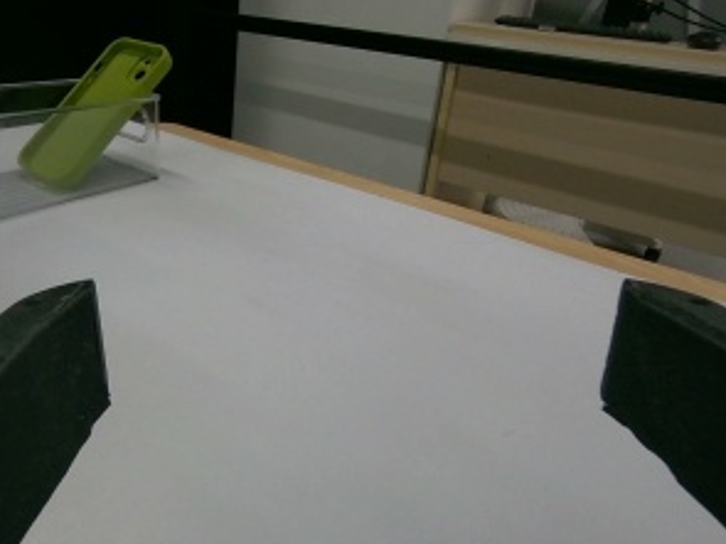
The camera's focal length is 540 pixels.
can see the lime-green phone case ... yes
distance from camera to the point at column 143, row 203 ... 41.6 centimeters
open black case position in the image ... not in view
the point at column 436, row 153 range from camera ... 155.8 centimeters
